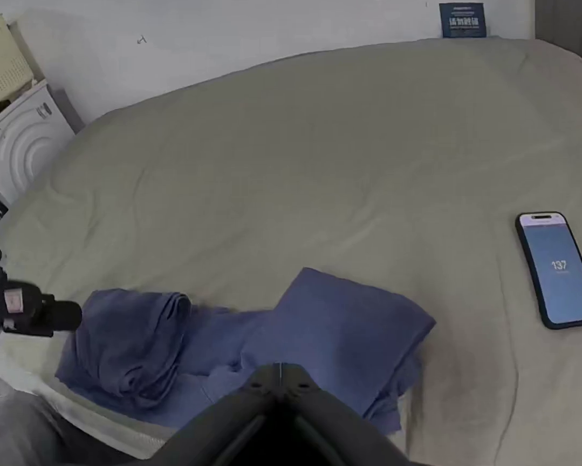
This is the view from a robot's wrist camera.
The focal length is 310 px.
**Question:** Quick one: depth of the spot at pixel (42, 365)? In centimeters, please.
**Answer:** Close to 36.0 centimeters.

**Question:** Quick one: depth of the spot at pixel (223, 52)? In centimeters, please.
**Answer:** Close to 108.7 centimeters.

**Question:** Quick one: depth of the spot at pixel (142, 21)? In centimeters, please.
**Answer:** Close to 99.5 centimeters.

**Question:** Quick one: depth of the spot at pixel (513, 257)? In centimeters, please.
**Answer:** Close to 28.5 centimeters.

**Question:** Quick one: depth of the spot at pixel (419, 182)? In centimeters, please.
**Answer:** Close to 39.6 centimeters.

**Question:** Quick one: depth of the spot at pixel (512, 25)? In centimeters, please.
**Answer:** Close to 78.2 centimeters.

